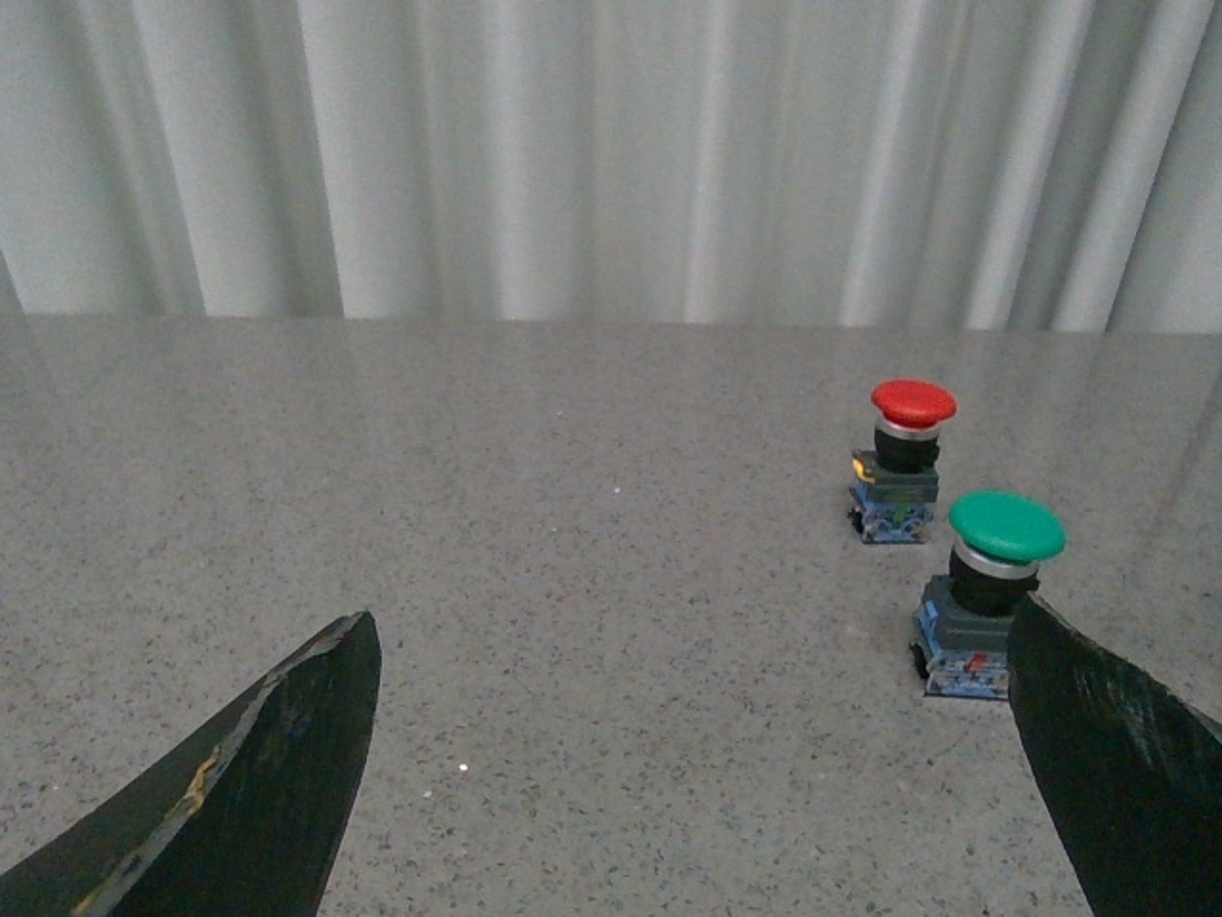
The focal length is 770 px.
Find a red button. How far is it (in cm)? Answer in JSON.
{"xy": [909, 402], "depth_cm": 35.5}
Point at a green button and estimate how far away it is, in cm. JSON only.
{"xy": [1007, 526], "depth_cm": 26.3}
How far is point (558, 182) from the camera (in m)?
0.64
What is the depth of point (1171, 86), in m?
0.57
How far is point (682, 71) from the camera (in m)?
0.59
